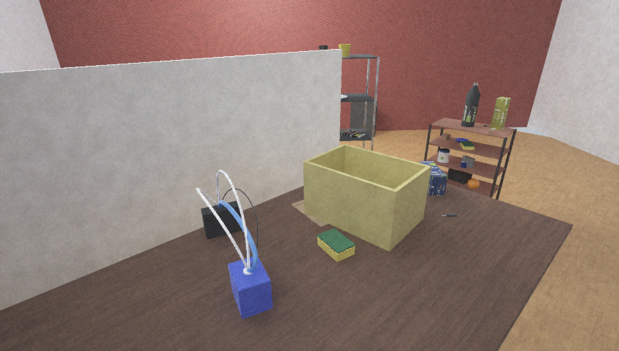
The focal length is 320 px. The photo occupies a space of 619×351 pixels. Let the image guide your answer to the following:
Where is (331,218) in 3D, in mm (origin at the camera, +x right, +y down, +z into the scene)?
(83, 158, 1181)

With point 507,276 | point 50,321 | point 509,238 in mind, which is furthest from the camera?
point 509,238

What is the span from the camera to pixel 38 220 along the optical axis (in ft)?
3.45

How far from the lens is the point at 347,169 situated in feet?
4.52

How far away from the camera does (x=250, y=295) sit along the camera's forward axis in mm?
789

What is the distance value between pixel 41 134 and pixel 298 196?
91.1cm

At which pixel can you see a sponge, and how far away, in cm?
[336,244], 102.0 cm

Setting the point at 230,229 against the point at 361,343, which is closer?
the point at 361,343

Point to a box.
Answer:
(436, 179)

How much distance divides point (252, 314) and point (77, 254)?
783 millimetres

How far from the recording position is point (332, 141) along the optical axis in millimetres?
1925

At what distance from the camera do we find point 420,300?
85.7 centimetres

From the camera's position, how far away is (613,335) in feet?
5.33

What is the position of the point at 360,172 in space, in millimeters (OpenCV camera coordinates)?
(213, -14, 1337)

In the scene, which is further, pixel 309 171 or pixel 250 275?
pixel 309 171

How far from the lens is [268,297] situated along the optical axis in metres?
0.82

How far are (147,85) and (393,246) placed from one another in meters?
1.03

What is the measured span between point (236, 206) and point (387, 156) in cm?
59.9

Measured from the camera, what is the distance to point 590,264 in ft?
6.92
